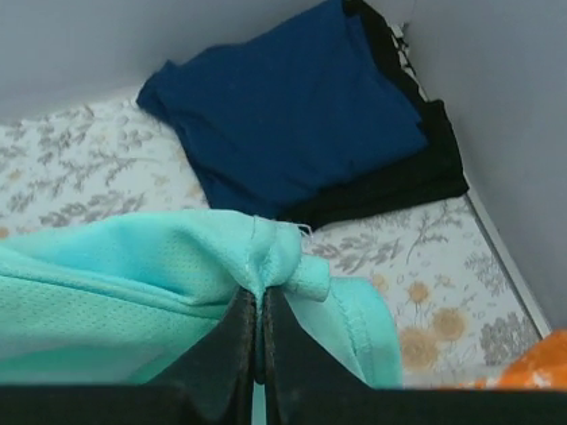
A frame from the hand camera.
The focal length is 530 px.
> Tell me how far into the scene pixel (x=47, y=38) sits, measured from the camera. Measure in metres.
about 0.538 meters
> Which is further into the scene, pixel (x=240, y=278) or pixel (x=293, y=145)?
pixel (x=293, y=145)
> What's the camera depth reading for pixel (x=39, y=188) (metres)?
about 0.535 meters
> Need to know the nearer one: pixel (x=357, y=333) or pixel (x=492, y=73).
pixel (x=357, y=333)
